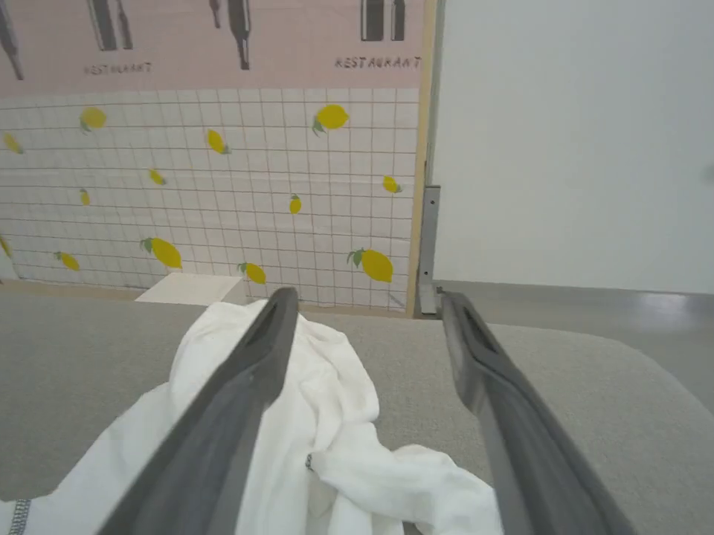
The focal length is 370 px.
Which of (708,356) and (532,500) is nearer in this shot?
(532,500)

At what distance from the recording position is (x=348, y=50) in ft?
2.412

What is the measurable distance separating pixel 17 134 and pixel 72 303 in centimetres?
77.8

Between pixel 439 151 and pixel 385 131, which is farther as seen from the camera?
pixel 439 151

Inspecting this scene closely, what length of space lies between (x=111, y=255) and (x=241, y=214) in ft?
1.468

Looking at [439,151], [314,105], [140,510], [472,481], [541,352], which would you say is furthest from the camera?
[439,151]

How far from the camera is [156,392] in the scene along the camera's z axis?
30.0 centimetres

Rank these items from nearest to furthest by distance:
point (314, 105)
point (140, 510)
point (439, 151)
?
point (140, 510) < point (314, 105) < point (439, 151)

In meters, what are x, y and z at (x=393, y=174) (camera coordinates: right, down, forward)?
(0.082, -0.209, 0.827)

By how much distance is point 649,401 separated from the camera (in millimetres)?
333

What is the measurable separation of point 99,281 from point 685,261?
169.5 cm

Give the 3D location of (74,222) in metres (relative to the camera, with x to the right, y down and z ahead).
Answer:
(-0.802, -0.128, 1.013)

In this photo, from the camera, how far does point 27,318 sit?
17.39 inches

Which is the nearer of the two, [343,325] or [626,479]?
[626,479]

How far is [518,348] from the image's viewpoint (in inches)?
15.46

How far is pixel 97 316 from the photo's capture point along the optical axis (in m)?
0.446

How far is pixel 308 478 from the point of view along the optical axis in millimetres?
231

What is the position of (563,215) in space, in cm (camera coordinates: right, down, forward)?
(55.2, -14.0, 97.3)

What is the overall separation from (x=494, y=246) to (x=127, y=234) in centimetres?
103.3

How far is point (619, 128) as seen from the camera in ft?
2.840

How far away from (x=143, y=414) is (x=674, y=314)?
136.8 cm

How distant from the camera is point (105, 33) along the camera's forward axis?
776mm

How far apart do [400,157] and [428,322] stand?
0.477 meters
